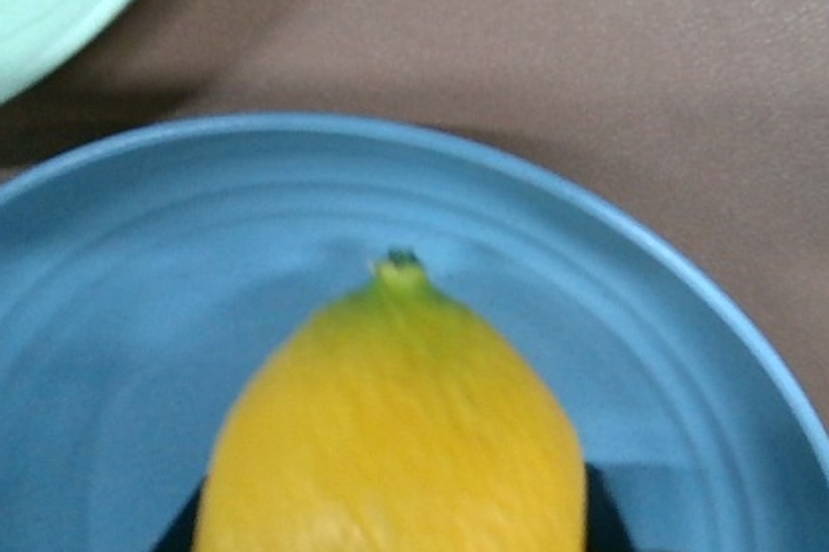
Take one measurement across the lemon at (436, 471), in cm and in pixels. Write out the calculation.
Actual span ≈ 5.4 cm
Edges: (208, 471), (582, 471)
Apparent span = 582 − 208 = 374 px
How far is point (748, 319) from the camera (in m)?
0.15
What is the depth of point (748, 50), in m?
0.14
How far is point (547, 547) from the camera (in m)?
0.10
